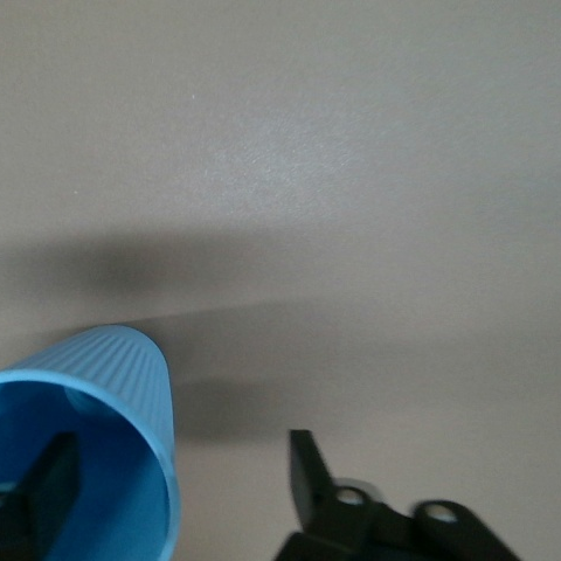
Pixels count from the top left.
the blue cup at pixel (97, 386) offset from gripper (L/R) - Left by 2.2 cm.
